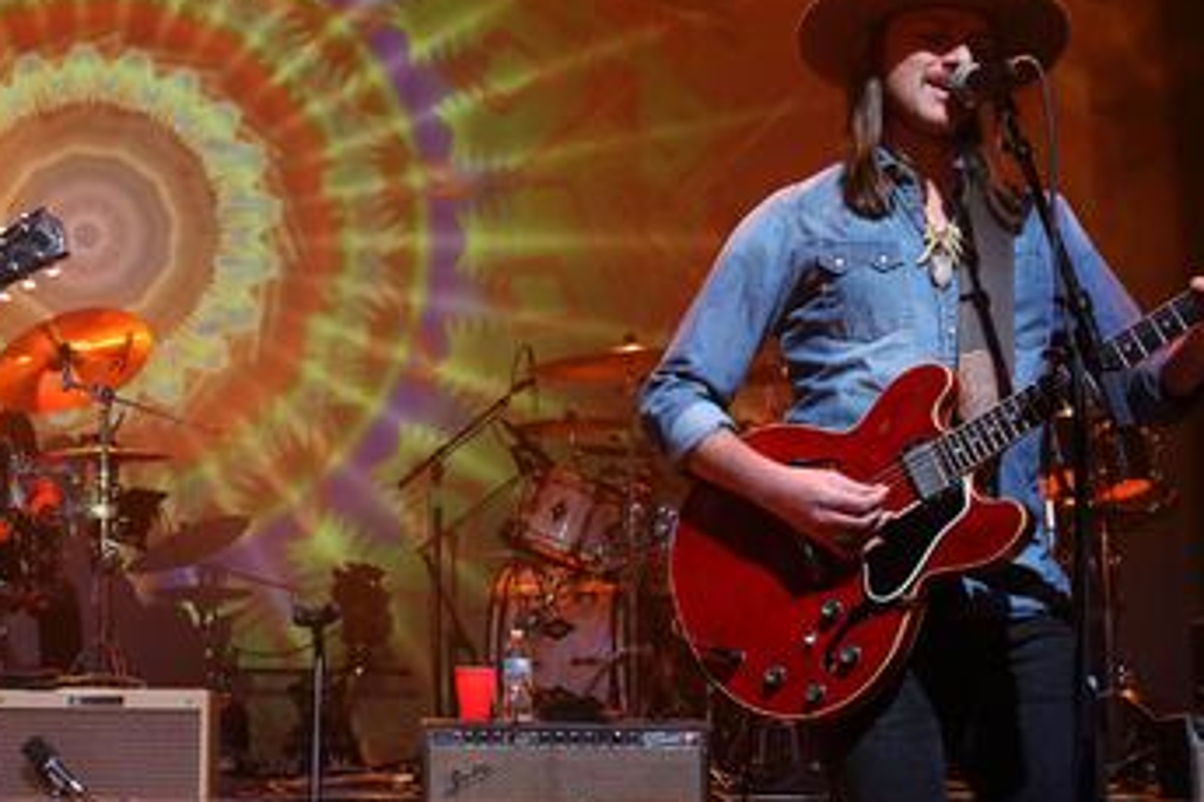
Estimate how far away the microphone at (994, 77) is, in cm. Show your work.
Opposite edges: (944, 82), (1043, 74)
Real span parallel to the image plane: about 15.2 cm
Span in pixels = sqrt((1043 - 944)^2 + (82 - 74)^2) = 99 px
Focal length: about 2040 px
Depth = focal length * real span / span in pixels = 2040 * 15.2 / 99 = 313.2 cm
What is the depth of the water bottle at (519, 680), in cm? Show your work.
Opposite edges: (516, 626), (518, 722)
Real span parallel to the image plane: about 33.6 cm
Span in pixels = sqrt((518 - 516)^2 + (722 - 626)^2) = 96 px
Depth = focal length * real span / span in pixels = 2040 * 33.6 / 96 = 714.0 cm
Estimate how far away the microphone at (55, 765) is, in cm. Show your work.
Opposite edges: (27, 737), (74, 799)
Real span parallel to the image plane: about 21.7 cm
Span in pixels = sqrt((74 - 27)^2 + (799 - 737)^2) = 78 px
Depth = focal length * real span / span in pixels = 2040 * 21.7 / 78 = 567.5 cm
